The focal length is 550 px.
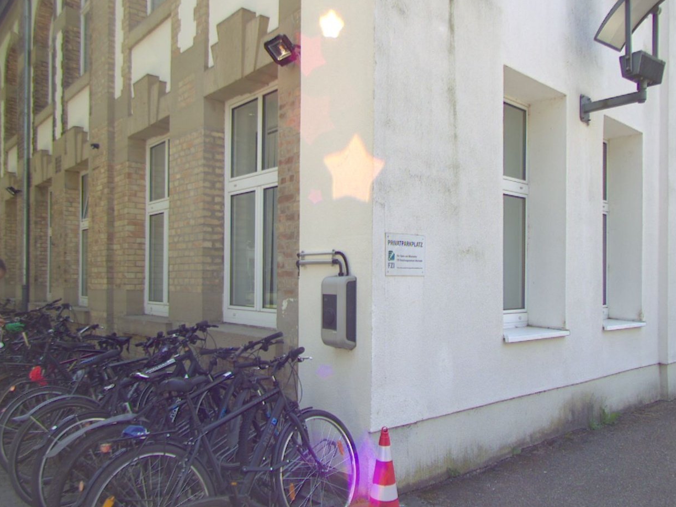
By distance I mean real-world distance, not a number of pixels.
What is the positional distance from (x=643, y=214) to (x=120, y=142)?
677cm

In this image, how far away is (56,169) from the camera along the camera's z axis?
31.7 ft

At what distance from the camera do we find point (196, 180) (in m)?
5.78

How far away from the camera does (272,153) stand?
5.00m

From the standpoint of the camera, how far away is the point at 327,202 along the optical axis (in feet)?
13.3

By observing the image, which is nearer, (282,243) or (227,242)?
(282,243)

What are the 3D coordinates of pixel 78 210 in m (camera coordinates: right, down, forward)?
(-4.59, -0.72, 9.54)

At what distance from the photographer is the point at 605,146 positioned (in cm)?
610

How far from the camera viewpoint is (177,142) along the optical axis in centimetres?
612

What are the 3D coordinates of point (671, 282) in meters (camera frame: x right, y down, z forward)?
(4.26, 0.37, 7.19)

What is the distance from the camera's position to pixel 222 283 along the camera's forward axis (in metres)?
5.76

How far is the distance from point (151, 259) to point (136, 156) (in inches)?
53.0

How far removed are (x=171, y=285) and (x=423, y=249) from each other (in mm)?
3267

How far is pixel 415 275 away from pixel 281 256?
122 centimetres

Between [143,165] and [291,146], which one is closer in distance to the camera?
[291,146]

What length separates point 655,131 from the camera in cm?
719

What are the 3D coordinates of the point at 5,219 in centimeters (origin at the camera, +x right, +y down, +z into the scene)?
(-810, -80, 1307)

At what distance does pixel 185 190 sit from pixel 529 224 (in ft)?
12.0

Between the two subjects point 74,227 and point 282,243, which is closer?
point 282,243

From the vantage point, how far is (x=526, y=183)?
578cm

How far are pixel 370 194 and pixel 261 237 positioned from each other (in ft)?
6.17

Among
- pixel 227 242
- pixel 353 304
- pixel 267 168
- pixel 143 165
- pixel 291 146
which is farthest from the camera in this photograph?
pixel 143 165

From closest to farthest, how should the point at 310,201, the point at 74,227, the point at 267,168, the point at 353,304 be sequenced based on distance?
1. the point at 353,304
2. the point at 310,201
3. the point at 267,168
4. the point at 74,227
